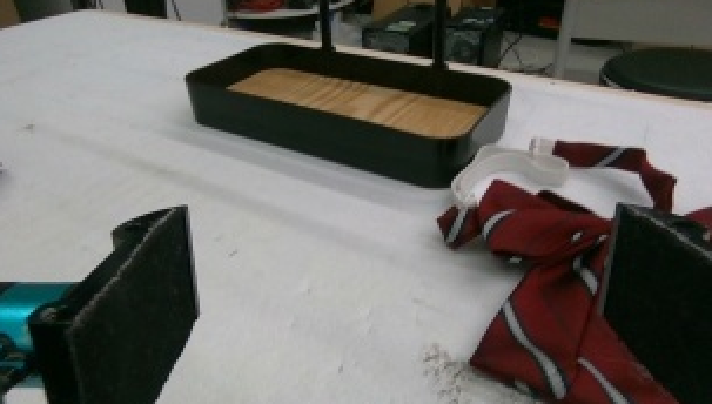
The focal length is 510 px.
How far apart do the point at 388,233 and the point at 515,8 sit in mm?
2614

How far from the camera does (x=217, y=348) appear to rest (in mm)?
181

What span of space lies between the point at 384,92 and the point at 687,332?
11.57 inches

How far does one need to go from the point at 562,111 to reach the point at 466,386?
24.2cm

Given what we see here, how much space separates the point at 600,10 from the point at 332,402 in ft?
5.92

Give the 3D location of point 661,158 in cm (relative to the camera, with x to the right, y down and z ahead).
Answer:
(17.3, -2.5, 29.2)

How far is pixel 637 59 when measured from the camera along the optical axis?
110.8 cm

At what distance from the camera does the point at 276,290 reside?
20.6 cm

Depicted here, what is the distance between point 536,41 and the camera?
2503 millimetres

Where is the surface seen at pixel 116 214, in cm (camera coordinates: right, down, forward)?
(-12.1, 0.7, 25.4)

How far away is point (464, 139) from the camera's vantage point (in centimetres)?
25.8

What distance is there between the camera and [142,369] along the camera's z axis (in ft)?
0.24

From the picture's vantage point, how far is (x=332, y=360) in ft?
0.58

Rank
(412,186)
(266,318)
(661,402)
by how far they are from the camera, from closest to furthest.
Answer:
1. (661,402)
2. (266,318)
3. (412,186)

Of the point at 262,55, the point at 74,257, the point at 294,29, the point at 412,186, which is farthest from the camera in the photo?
the point at 294,29

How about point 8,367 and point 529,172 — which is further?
point 529,172

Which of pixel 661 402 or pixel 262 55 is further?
pixel 262 55

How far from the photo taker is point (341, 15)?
2.93 m

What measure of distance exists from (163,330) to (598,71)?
2409 mm

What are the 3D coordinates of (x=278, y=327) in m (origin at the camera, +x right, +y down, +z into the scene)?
(-0.029, 0.047, 0.189)

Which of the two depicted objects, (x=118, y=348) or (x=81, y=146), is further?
(x=81, y=146)

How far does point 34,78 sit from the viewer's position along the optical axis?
1.429 feet

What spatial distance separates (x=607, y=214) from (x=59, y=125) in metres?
0.35
